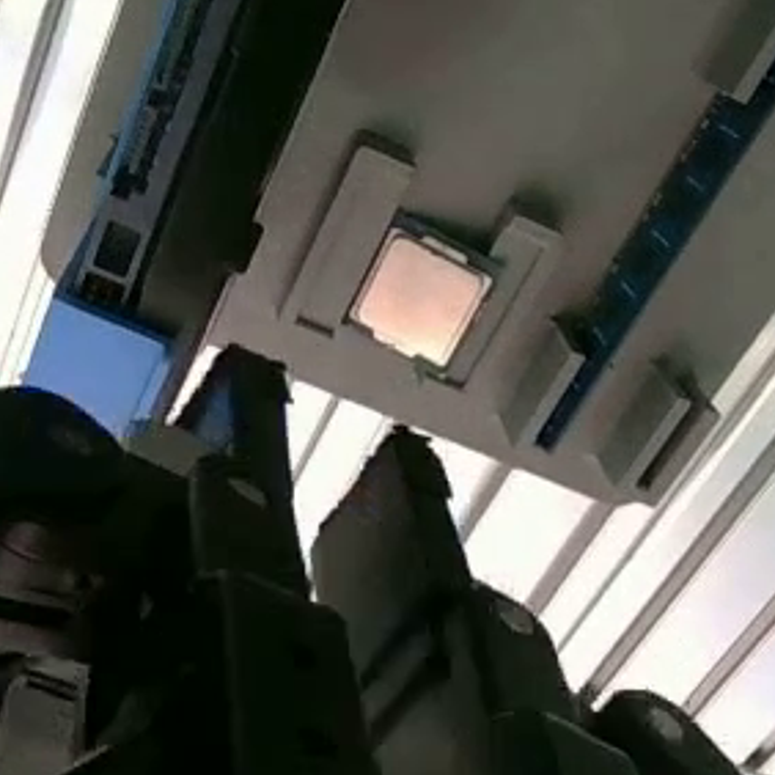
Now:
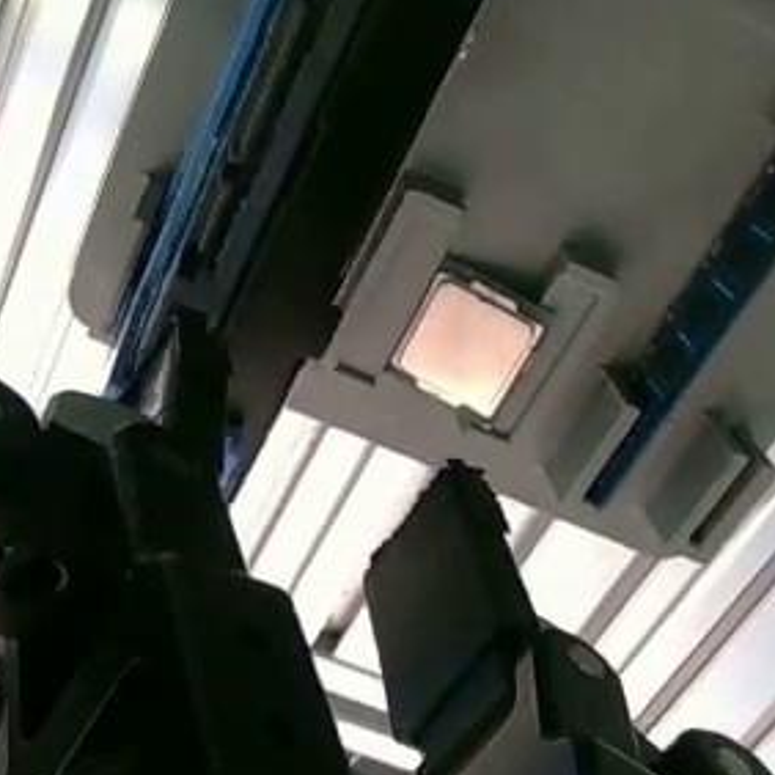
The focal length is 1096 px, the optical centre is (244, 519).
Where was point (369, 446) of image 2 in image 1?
[332, 399]
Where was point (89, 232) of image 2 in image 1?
[59, 194]
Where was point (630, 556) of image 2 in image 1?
[587, 503]
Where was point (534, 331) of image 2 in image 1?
[483, 282]
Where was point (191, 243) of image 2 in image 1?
[123, 166]
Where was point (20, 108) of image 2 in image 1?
out of view
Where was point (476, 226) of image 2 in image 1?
[426, 182]
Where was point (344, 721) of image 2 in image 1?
hidden
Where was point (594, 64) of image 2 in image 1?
[532, 24]
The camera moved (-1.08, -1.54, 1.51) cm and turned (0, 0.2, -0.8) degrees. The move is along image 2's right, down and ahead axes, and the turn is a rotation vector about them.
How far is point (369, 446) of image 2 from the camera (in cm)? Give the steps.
Same point in image 1: (332, 399)
Lens distortion: small
Corrected for the turn = (332, 399) rotated by (0, -0.2, 0.8) degrees = (330, 400)
Disparity in y = 400 - 446 = -46 px
Pixels from centre = 400 - 519 = -119 px
Depth = (focal length * move down - pixels from centre * move ahead) / disparity = (1096 * (-1.54) - (-119) * 1.51) / (-46) = (-1687.84 - (-179.69)) / (-46) = -1508.15 / (-46) = 32.8 cm
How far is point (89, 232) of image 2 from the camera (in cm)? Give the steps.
Same point in image 1: (59, 194)
Lens distortion: small
Corrected for the turn = (59, 194) rotated by (0, -0.2, 0.8) degrees = (60, 191)
Disparity in y = 191 - 232 = -41 px
Pixels from centre = 191 - 519 = -328 px
Depth = (focal length * move down - pixels from centre * move ahead) / disparity = (1096 * (-1.54) - (-328) * 1.51) / (-41) = (-1687.84 - (-495.28)) / (-41) = -1192.56 / (-41) = 29.1 cm
